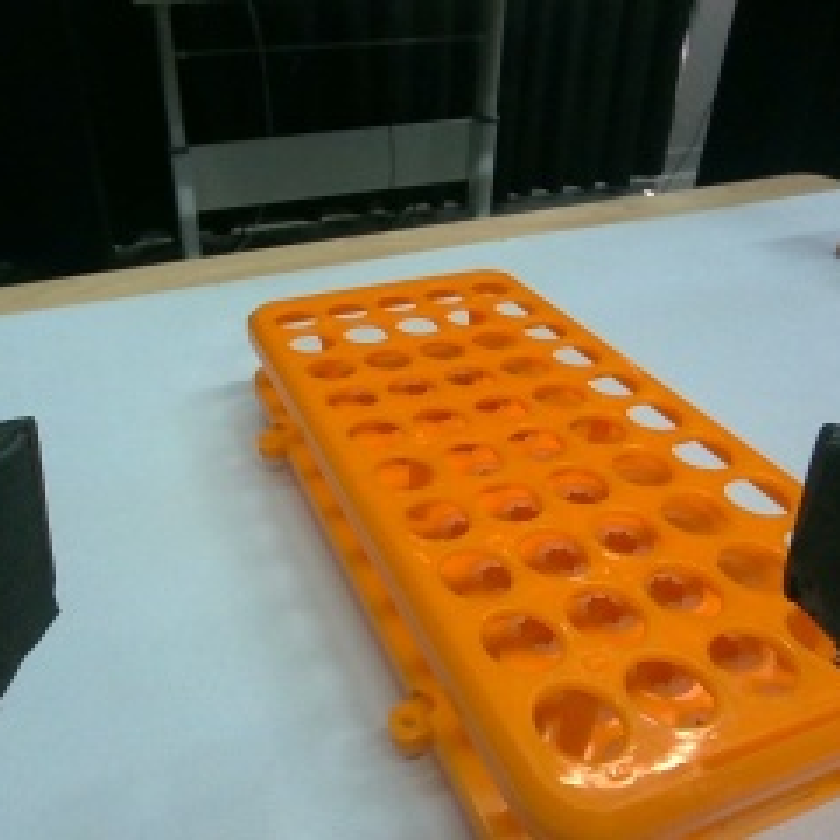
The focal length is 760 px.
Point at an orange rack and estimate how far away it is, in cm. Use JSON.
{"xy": [561, 523], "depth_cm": 20.6}
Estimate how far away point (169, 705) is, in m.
0.22
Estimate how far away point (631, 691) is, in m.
0.17
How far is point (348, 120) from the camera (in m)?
2.11
